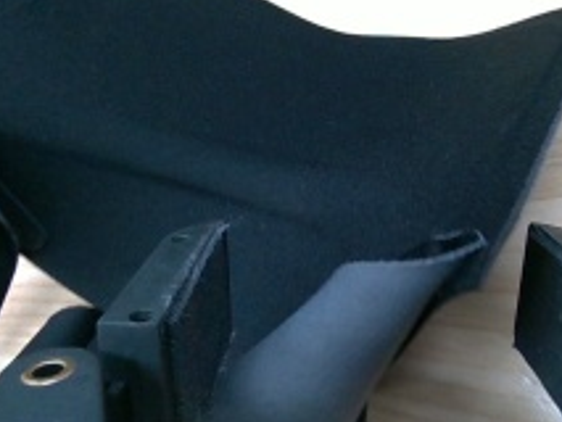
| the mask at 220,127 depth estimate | 21 cm. |
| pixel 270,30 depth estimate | 22 cm. |
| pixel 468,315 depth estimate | 14 cm. |
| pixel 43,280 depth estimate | 21 cm. |
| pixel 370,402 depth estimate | 14 cm. |
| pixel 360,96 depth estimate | 19 cm. |
